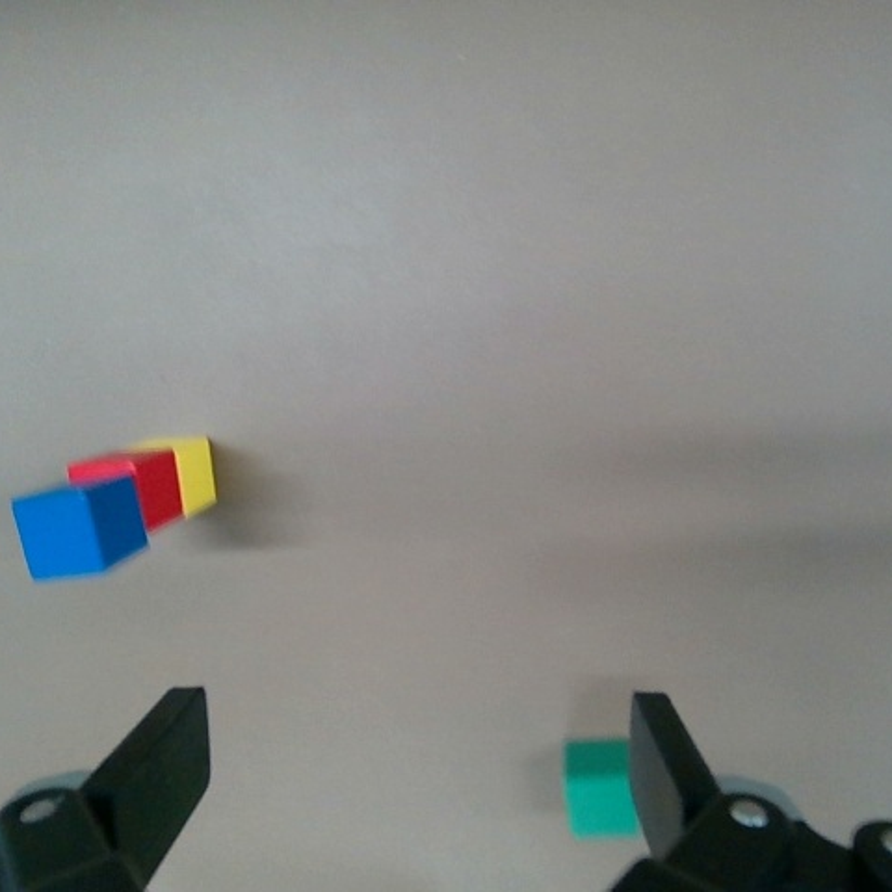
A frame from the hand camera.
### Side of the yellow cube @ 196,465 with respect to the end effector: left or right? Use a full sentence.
Relative to the end effector, the yellow cube @ 196,465 falls on the left.

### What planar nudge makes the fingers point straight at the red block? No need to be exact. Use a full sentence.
To face the red block head-on, the hand should translate 0.20 metres left and 0.01 metres up.

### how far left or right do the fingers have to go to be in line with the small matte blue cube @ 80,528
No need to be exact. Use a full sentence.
Taken left-right from the claw, the small matte blue cube @ 80,528 is located 0.21 metres left.

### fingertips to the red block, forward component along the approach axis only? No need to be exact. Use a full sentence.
The red block lies ahead of the gripper tips, along the gripper axis, by 0.32 metres.

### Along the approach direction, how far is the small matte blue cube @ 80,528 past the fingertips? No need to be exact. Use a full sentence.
For the fingertips to be even with the small matte blue cube @ 80,528, the arm must advance 0.25 metres.

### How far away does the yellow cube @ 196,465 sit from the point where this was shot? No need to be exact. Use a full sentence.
The camera sees the yellow cube @ 196,465 at a depth of 0.53 metres.

